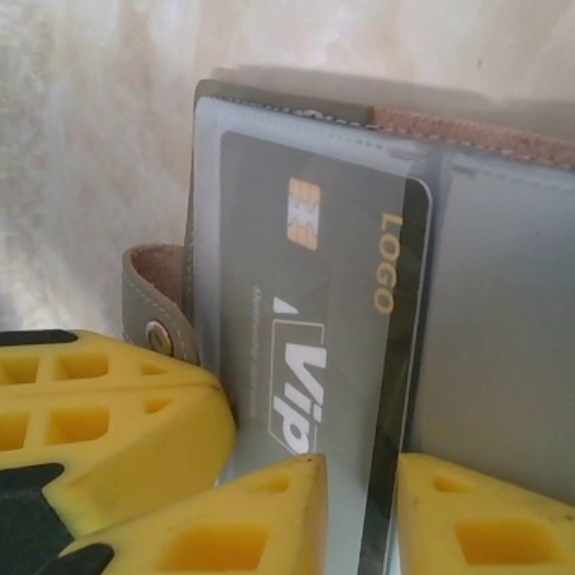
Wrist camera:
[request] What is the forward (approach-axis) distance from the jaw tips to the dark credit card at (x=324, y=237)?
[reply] 2.3 cm.
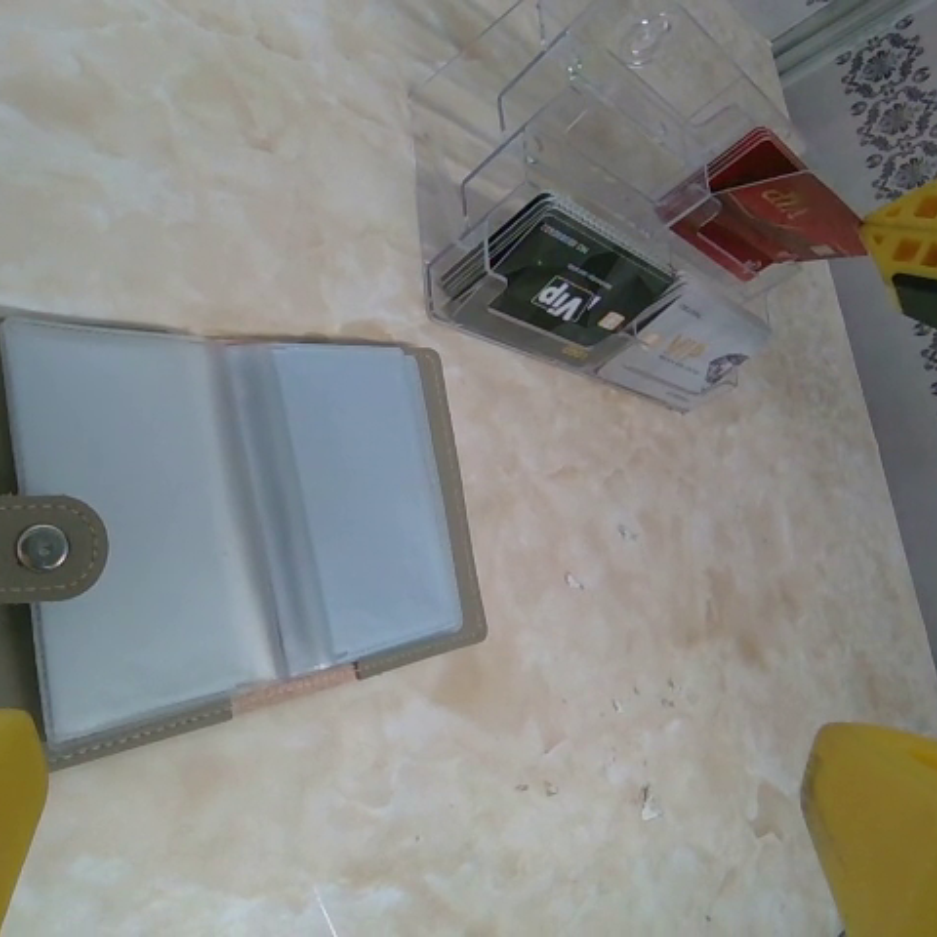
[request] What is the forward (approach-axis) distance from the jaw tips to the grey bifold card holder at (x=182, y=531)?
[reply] 9.7 cm.
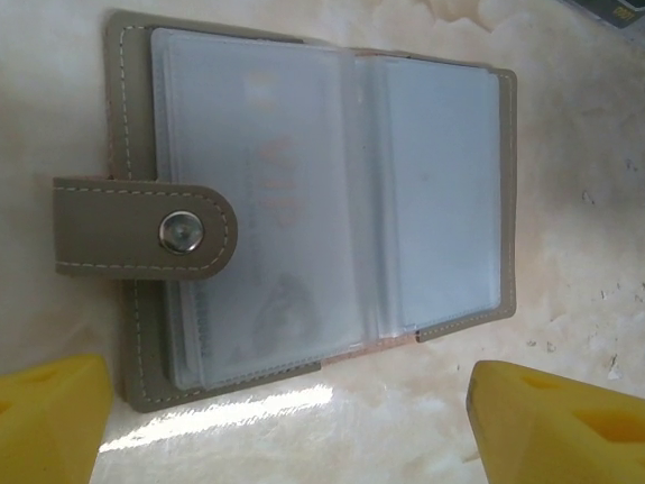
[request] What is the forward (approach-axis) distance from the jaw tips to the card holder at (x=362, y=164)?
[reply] 6.6 cm.
